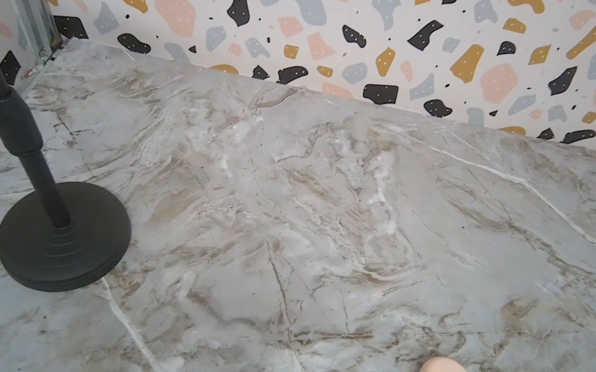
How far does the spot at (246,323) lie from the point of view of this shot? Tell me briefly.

322 millimetres or so.

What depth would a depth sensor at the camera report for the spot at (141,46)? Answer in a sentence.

I'd estimate 580 millimetres.

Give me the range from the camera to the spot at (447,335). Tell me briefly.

361 millimetres.

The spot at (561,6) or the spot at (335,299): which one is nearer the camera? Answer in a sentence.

The spot at (335,299) sits closer.

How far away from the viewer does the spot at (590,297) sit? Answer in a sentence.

It's about 437 millimetres away.

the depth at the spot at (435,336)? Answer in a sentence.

It's about 357 millimetres away.

